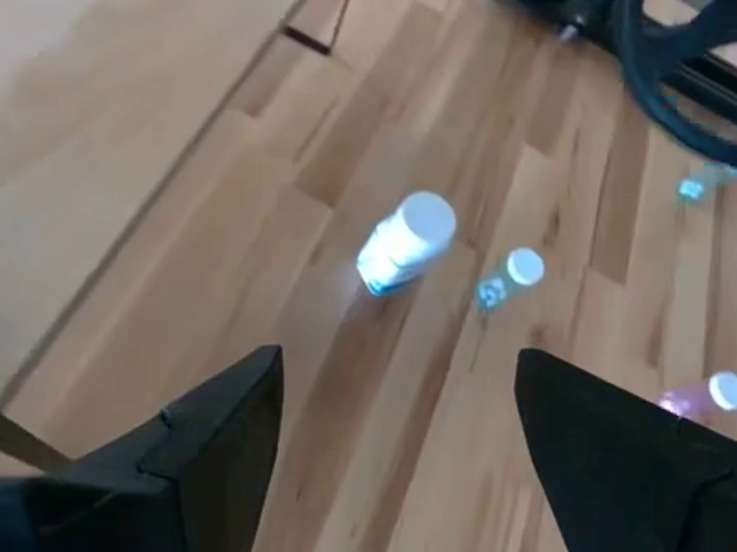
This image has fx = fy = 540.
Question: If an object at the centre and the round white cap at pixel (726,383) were listed from right to left, would the round white cap at pixel (726,383) be listed before or after the centre object?
Answer: before

Question: Which direction, left or right, should a viewer glance to move from the pink bottle at pixel (696,401) over to the white bottle at pixel (411,236) in this picture?
Answer: left

Question: For a viewer looking at a mirror reflection of this photo, which item sits on the right-hand side, the pink bottle at pixel (696,401) or the white bottle at pixel (411,236)?
Answer: the white bottle

